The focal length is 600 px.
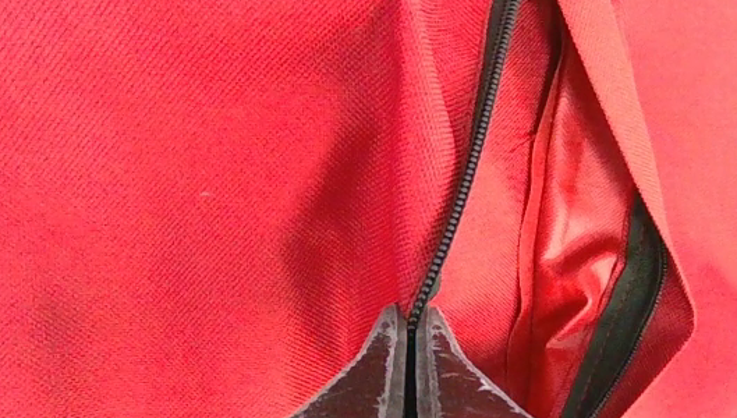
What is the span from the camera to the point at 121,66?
0.538ft

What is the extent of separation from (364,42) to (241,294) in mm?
82

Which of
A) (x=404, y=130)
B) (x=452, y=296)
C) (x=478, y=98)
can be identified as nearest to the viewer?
(x=404, y=130)

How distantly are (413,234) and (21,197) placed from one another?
0.10m

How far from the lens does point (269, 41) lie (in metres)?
0.17

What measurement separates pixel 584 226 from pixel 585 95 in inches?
1.95

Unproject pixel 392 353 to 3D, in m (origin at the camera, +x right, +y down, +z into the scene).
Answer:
(0.004, 0.026, 0.108)

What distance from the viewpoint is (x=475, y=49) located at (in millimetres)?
186

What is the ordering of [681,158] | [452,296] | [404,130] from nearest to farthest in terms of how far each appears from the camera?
[404,130]
[452,296]
[681,158]

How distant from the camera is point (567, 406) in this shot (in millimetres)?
216

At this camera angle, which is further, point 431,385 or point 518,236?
point 518,236

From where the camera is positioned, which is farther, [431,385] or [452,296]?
[452,296]

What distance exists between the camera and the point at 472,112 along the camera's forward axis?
7.25 inches

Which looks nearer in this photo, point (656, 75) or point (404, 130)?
point (404, 130)

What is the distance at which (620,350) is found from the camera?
213 mm

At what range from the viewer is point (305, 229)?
18.3 cm

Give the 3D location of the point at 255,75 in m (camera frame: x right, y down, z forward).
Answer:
(-0.031, -0.037, 0.174)

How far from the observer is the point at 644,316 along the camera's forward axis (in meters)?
0.21

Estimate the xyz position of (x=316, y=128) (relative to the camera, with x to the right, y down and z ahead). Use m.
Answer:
(-0.014, -0.023, 0.177)

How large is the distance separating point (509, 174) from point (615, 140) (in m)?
0.04

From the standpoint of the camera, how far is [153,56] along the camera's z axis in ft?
0.54

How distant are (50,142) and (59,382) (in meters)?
0.07

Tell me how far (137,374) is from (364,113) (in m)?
0.10
